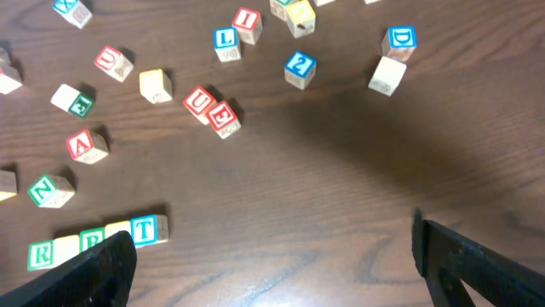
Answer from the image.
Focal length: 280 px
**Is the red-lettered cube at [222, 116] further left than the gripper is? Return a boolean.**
True

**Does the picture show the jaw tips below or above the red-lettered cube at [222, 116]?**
Below.

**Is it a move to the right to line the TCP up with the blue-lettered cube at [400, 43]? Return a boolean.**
True

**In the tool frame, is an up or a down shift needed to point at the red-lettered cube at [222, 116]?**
Down.

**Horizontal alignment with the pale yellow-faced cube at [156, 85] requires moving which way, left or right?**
Left.

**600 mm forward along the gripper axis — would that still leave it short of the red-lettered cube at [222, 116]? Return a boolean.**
False

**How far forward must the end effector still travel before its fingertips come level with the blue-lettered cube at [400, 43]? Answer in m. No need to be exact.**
About 0.29 m.

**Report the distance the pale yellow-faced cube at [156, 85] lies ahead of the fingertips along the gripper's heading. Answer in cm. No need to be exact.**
About 28 cm.

